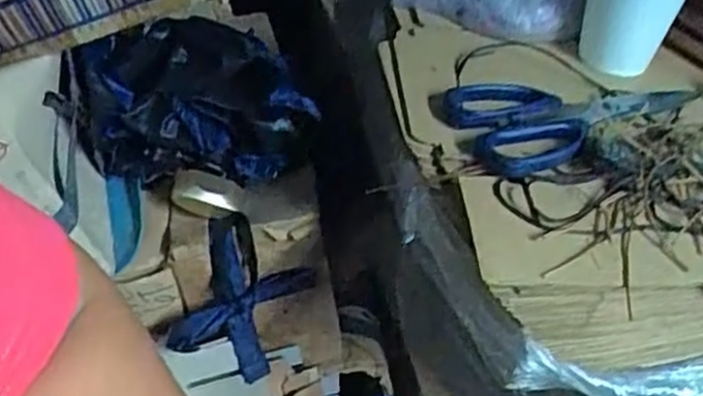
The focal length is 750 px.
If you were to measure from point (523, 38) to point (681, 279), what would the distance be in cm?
22.3

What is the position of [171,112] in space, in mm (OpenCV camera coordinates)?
(-125, -59, 524)

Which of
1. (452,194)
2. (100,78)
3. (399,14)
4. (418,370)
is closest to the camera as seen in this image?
(452,194)

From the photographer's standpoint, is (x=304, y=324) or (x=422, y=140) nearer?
(x=422, y=140)

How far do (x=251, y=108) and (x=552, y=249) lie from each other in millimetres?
241

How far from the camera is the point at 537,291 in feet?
1.243

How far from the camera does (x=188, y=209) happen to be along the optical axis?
54.1 cm

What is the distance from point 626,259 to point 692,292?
3.7 cm

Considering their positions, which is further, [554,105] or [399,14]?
[399,14]

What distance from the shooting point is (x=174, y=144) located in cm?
55.1

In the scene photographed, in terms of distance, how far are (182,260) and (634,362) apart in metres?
0.294

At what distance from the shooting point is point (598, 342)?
0.387 m

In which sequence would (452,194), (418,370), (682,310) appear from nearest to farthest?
(682,310), (452,194), (418,370)

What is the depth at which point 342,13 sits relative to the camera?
655 mm

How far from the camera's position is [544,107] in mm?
471

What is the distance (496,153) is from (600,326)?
116 millimetres

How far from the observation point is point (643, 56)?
532 millimetres

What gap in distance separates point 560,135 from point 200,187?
0.811ft

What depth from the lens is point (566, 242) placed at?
0.397 meters

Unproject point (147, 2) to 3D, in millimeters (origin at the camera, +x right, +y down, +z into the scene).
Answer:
(-121, -116, 448)

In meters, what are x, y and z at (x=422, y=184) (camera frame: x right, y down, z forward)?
(0.042, -0.008, 0.449)

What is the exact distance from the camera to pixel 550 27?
53.9 cm

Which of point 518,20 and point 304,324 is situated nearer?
point 518,20
